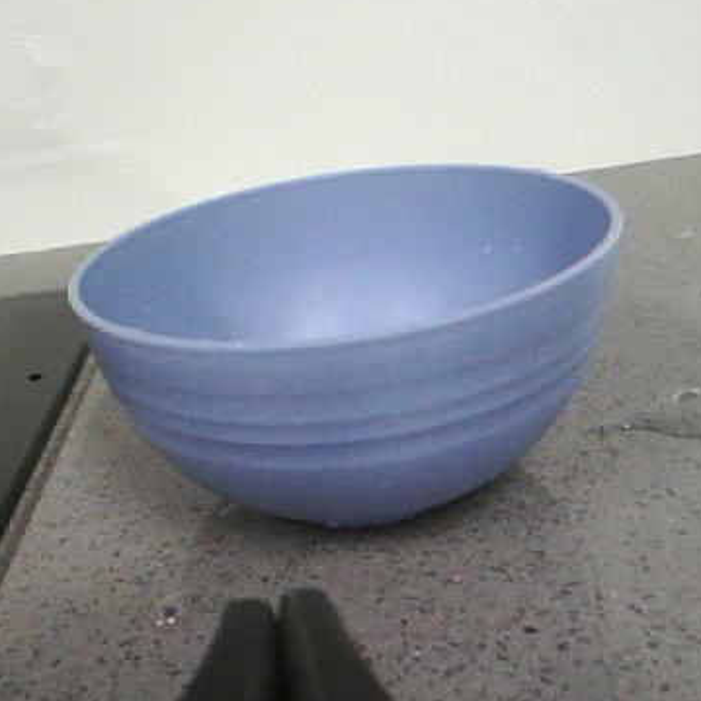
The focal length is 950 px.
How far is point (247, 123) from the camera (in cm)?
55.8
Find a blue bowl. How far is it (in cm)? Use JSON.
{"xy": [354, 340], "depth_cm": 20.3}
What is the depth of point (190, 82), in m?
0.55
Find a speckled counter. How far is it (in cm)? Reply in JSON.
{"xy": [627, 602], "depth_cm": 22.5}
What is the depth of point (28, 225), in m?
0.58
